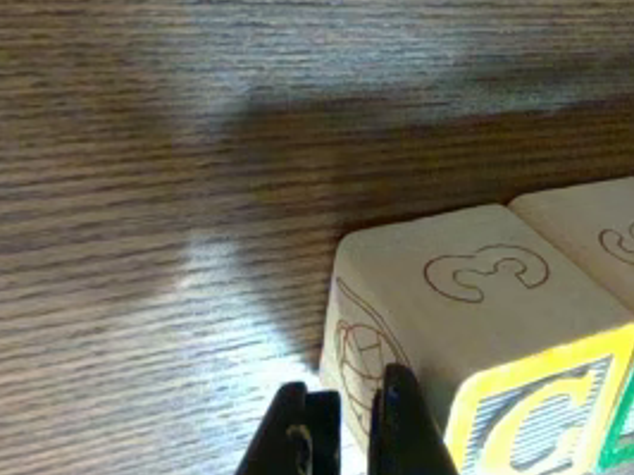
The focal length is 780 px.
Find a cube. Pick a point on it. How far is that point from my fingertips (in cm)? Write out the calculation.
Where the fingertips would meet: pixel (318, 423), depth ~ 9.5 cm
Cube: pixel (463, 301), depth ~ 10.1 cm
Forward = object depth - fingertip depth = 10.1 - 9.5 = 0.6 cm
Right of the fingertips ~ 1.9 cm
Down from the fingertips ~ -1.4 cm
Straight-line distance = sqrt(forward**2 + right**2 + down**2) = sqrt(0.6**2 + 1.9**2 + (-1.4)**2) = 2.4 cm
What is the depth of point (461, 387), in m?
0.090
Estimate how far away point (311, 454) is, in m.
0.086
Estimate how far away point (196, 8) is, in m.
0.087
